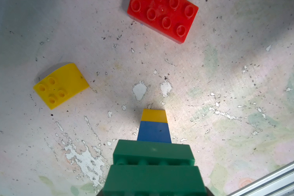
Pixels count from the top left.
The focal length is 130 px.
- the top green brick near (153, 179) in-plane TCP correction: Left by 0.00 m / up by 0.03 m
